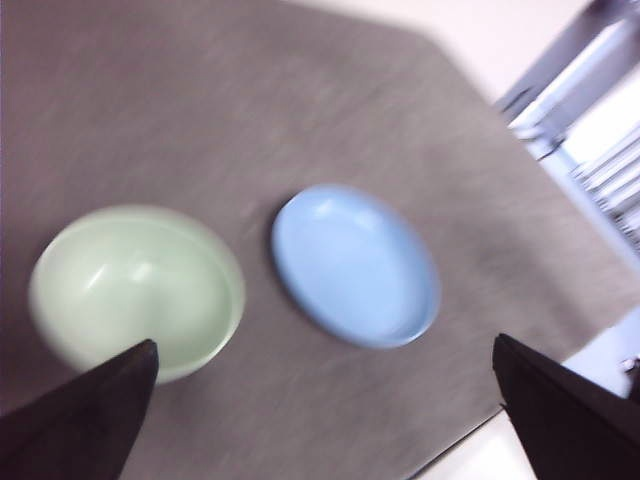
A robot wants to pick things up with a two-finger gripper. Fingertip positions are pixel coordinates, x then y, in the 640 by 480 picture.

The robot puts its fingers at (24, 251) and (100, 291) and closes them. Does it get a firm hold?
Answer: Yes

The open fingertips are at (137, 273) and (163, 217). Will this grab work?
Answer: Yes

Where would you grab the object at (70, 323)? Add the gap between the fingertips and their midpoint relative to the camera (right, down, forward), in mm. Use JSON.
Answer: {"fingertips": [[82, 217], [100, 286]], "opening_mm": 64, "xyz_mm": [-182, 8, 350]}

